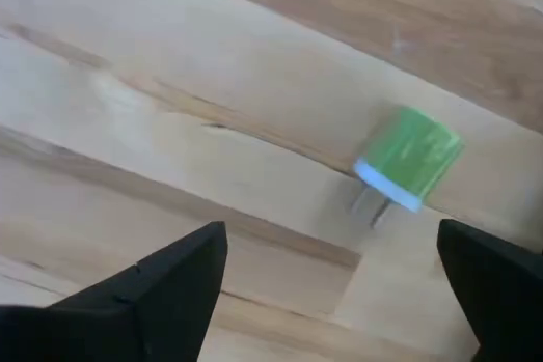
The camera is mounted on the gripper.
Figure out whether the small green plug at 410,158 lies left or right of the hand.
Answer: right
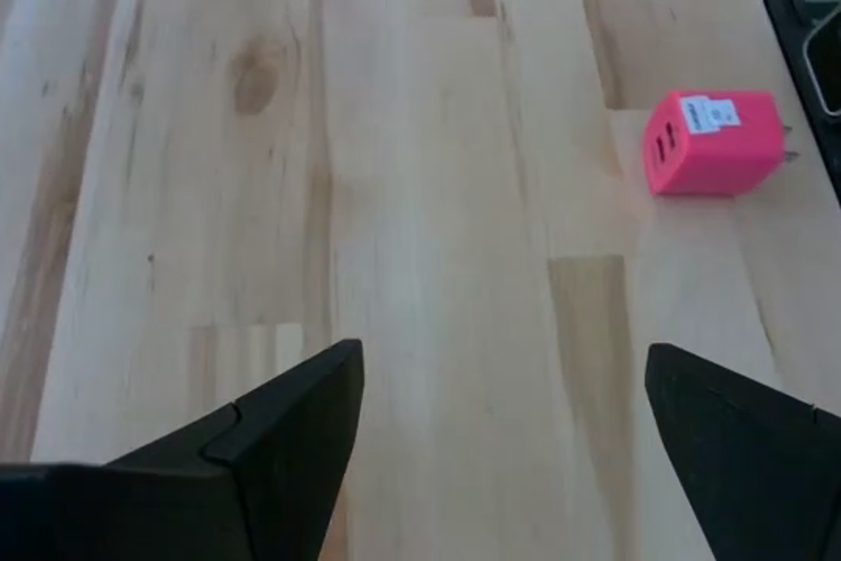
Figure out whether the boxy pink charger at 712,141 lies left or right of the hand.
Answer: right
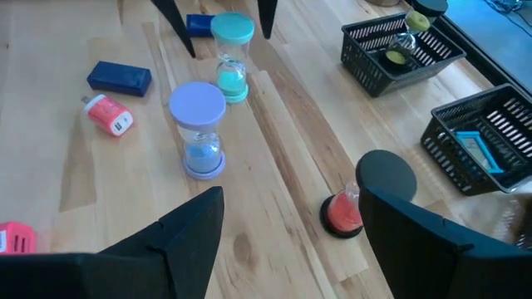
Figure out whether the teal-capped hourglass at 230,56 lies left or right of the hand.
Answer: left
